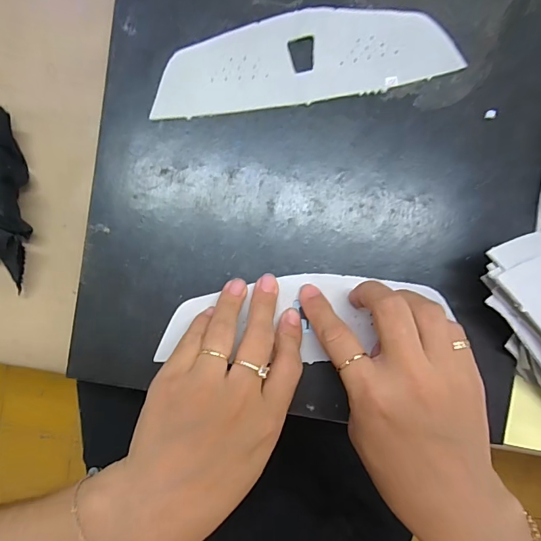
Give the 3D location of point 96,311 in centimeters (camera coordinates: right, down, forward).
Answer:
(-11.8, 2.8, 26.1)

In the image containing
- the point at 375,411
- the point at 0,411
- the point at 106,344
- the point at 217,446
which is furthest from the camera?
the point at 0,411

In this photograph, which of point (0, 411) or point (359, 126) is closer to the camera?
point (359, 126)

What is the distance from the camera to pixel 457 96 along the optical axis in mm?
284

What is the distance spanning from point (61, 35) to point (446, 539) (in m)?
0.395

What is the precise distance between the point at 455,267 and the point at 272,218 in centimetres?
12.7

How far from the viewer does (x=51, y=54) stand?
28.9cm

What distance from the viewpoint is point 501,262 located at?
0.812ft

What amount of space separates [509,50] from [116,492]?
1.160ft

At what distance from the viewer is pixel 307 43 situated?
0.279 metres

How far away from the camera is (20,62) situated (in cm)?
28.7

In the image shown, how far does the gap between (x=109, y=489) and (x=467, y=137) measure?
0.302 metres

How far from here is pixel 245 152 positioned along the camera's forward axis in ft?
0.899

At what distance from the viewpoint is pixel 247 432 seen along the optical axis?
20.0cm

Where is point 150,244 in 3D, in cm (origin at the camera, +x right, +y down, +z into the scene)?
(-8.2, -1.7, 26.6)

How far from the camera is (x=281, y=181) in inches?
10.80

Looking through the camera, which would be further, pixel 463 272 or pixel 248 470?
pixel 463 272

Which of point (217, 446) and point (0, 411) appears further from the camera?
point (0, 411)

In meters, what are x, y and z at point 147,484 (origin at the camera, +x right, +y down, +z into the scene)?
(-0.058, 0.102, 0.178)

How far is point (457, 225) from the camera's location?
28.0cm

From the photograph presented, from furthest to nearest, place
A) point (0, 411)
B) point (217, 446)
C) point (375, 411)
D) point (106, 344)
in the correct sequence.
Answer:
point (0, 411) → point (106, 344) → point (375, 411) → point (217, 446)

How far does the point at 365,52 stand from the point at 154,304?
0.216 meters

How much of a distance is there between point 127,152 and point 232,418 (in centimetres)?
18.5
